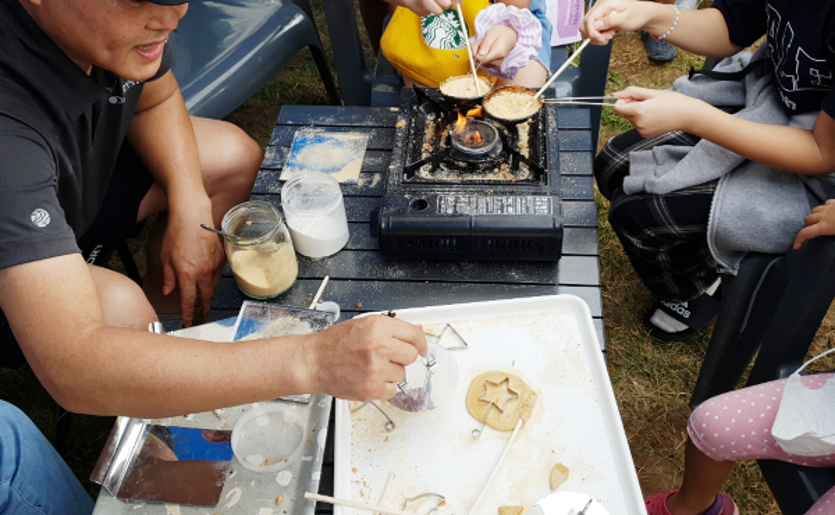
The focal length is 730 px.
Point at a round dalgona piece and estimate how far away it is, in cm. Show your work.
Position in the image: (500, 398)
Edges: (466, 393), (532, 407)
Size in the image = sqrt((532 - 466)^2 + (407 - 393)^2) = 67 px
True size ≈ 8.7 cm
Distance from the camera = focal length * true size / size in the image = 730 * 8.7 / 67 = 94.8 cm
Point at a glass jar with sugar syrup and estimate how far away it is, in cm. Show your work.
Position in the image: (259, 249)
Edges: (244, 202), (274, 295)
Size in the image = sqrt((274 - 244)^2 + (295 - 202)^2) = 98 px
True size ≈ 14.8 cm
Distance from the camera = focal length * true size / size in the image = 730 * 14.8 / 98 = 110.2 cm
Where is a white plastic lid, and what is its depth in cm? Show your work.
Position in the image: (269, 437)
Edges: (235, 454), (302, 422)
Size in the image = sqrt((302 - 235)^2 + (454 - 422)^2) = 74 px
True size ≈ 9.6 cm
Distance from the camera = focal length * true size / size in the image = 730 * 9.6 / 74 = 94.7 cm
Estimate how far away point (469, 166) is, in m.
1.165
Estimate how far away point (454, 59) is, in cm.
159.7
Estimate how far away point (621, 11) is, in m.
1.437
